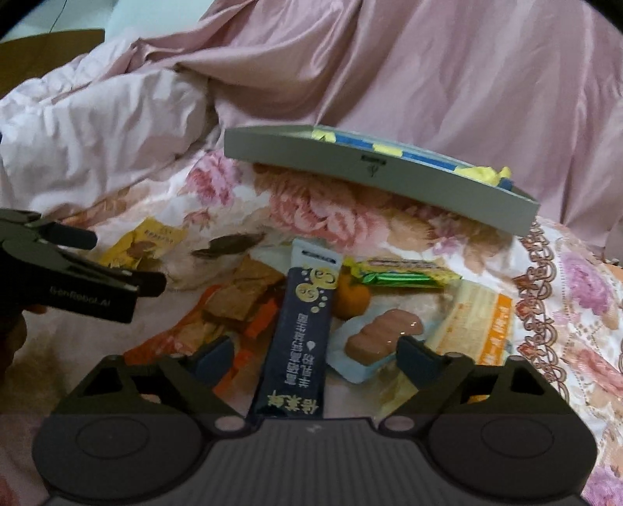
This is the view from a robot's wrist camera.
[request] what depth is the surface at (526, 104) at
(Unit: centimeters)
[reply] 39.4 centimeters
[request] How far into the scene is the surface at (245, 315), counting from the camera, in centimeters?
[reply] 18.3 centimeters
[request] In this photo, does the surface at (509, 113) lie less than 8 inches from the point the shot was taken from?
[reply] No
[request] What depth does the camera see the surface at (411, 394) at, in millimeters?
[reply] 142 millimeters
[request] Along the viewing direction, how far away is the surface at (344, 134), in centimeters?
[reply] 48.1 centimeters
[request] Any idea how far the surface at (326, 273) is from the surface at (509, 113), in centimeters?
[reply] 53.7 centimeters
